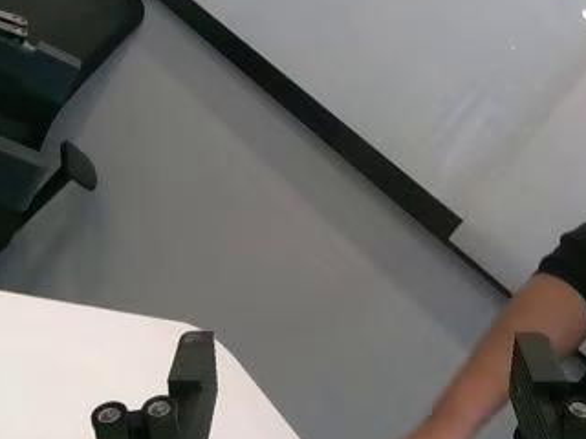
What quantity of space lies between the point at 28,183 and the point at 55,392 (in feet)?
0.96

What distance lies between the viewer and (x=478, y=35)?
4.567ft

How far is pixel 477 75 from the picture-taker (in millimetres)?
1378

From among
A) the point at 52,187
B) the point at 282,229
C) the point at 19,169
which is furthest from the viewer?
the point at 52,187

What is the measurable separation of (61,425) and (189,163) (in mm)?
1254

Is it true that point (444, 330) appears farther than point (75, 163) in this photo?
No

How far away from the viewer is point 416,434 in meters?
0.77

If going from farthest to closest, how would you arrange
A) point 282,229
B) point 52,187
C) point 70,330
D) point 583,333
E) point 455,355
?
1. point 52,187
2. point 282,229
3. point 455,355
4. point 583,333
5. point 70,330

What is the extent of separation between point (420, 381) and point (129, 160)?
891 millimetres

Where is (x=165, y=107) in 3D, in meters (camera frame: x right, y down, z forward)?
(-0.309, -0.275, 1.752)

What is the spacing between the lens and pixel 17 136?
185.1cm

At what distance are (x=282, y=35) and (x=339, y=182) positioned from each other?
38.8cm

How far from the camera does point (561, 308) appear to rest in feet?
2.56

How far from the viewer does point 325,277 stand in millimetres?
1459

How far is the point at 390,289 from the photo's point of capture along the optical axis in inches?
54.53

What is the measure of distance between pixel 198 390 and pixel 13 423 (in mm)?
311

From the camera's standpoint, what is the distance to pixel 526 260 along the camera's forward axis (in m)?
1.26

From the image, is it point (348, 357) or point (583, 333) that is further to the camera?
point (348, 357)

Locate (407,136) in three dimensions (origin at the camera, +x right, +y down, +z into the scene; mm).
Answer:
(228, -167, 1425)

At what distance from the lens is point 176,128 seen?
1.72 metres

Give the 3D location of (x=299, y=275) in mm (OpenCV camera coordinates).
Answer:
(14, 111, 1489)

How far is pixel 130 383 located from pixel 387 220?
91.4 cm

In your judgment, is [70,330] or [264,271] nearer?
[70,330]
